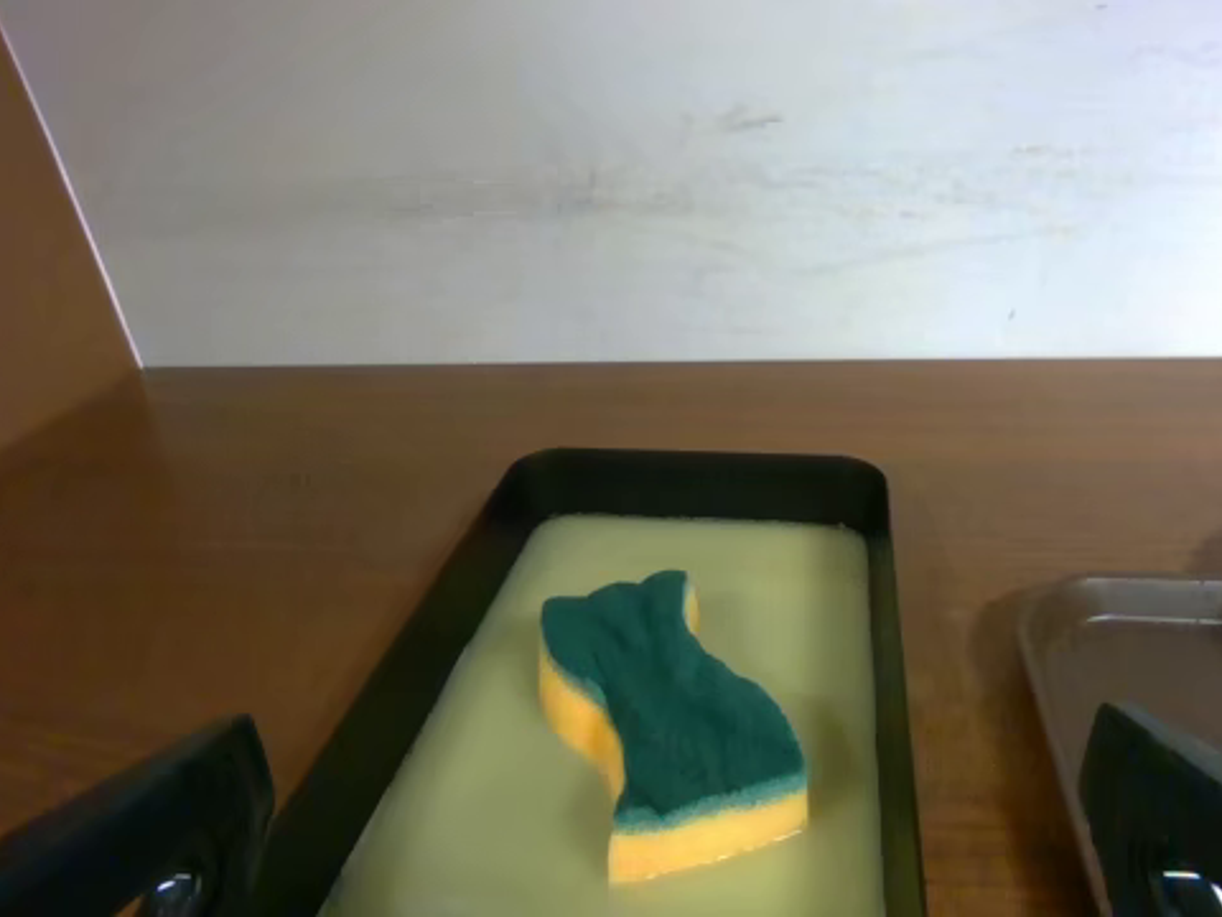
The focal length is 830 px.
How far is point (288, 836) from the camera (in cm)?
24.9
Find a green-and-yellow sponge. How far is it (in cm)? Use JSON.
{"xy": [683, 729], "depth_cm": 27.6}
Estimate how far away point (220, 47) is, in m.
0.575
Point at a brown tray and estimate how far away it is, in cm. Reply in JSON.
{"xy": [1215, 650], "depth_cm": 33.5}
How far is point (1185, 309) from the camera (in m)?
0.579
